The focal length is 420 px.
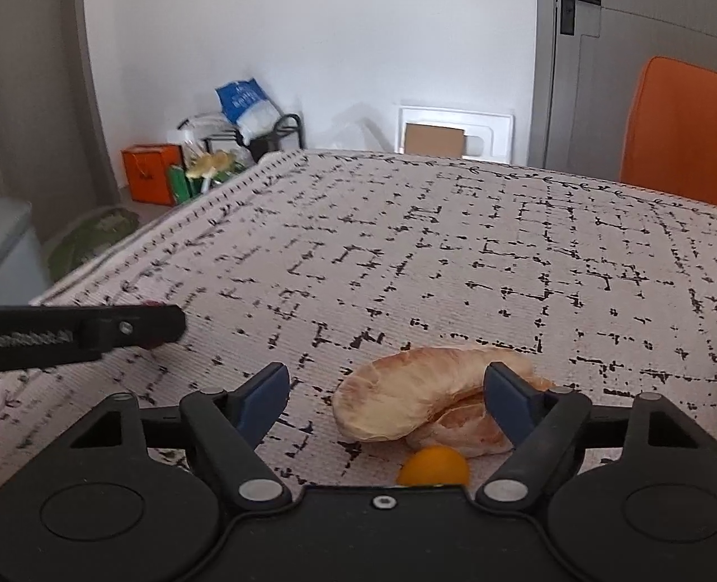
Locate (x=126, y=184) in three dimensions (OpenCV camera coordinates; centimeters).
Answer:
(-151.2, -66.7, 234.3)

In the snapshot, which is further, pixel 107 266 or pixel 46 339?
pixel 107 266

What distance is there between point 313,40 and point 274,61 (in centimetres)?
23.0

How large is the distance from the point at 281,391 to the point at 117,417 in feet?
0.177

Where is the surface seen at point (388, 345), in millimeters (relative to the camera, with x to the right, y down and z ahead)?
(15, 28, 211)

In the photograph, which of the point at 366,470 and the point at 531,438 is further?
the point at 366,470

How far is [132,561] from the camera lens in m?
0.039

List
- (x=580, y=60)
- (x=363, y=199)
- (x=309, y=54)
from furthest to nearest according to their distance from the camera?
(x=309, y=54), (x=580, y=60), (x=363, y=199)

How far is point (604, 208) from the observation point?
0.324m

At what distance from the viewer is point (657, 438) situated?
0.230 ft

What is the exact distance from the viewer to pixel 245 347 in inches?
8.51

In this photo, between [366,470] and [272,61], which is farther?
[272,61]

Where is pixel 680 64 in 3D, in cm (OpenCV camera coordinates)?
(53.2, -37.3, 46.1)

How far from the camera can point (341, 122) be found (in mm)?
1742

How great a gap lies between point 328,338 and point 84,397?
5.56 inches

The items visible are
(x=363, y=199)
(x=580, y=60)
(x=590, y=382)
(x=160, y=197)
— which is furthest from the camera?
(x=160, y=197)

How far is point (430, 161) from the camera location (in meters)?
0.434

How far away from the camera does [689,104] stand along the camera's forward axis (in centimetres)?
46.0

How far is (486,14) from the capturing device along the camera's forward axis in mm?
1251

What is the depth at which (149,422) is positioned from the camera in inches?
3.17

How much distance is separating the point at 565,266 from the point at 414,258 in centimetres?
10.3

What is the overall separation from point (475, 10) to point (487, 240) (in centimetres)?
144.0

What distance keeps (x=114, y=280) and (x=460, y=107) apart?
5.044ft
